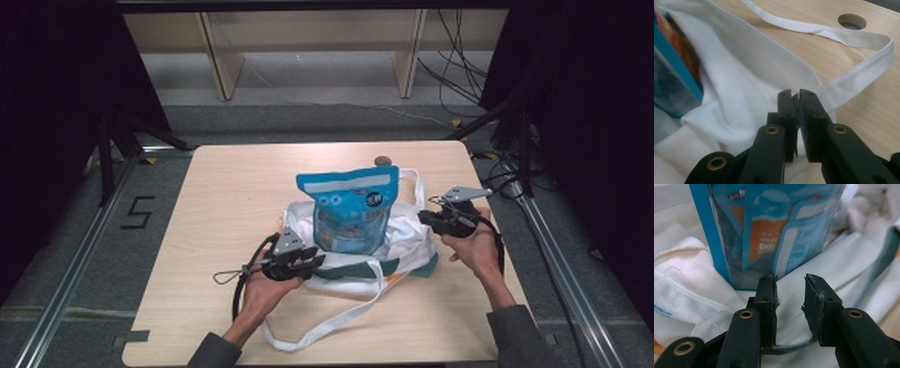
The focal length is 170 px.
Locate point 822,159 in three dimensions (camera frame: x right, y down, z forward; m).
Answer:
(0.021, 0.031, 0.076)

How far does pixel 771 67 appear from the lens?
0.198 metres

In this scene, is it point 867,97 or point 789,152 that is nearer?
point 789,152

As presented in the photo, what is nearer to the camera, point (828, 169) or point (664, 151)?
point (828, 169)

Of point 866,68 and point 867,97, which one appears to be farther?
point 867,97

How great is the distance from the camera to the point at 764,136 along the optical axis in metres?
0.066

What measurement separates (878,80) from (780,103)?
0.192 meters

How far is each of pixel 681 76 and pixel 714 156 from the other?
9.6 cm

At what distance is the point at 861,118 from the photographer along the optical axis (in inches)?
7.51

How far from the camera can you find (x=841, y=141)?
0.202 feet

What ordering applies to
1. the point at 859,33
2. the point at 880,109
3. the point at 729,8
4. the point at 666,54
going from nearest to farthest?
the point at 666,54
the point at 880,109
the point at 859,33
the point at 729,8

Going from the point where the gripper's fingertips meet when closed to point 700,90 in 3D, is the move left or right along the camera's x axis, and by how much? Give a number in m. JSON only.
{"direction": "left", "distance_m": 0.079}

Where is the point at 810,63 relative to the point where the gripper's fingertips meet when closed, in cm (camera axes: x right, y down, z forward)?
(3.7, -4.8, 12.7)

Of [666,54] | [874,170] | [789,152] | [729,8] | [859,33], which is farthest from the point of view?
[729,8]

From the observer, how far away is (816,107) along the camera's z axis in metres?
0.082

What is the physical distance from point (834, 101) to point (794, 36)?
180 millimetres

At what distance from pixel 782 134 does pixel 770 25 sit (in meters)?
0.258

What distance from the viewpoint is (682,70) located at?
12.7cm

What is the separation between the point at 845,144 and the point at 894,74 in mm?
222

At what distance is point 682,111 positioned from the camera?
175 millimetres

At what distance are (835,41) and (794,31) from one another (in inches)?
2.76

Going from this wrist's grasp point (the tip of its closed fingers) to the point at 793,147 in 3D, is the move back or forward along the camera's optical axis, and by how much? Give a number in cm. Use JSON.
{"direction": "back", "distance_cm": 3.5}

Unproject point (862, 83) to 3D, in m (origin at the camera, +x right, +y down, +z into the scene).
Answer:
(0.072, -0.007, 0.138)

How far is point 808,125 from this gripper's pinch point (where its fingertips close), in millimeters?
37

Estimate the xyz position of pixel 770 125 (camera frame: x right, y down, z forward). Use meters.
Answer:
(-0.003, 0.015, 0.073)

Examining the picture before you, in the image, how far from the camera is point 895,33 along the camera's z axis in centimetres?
28.0

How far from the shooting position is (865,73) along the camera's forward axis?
0.141 metres
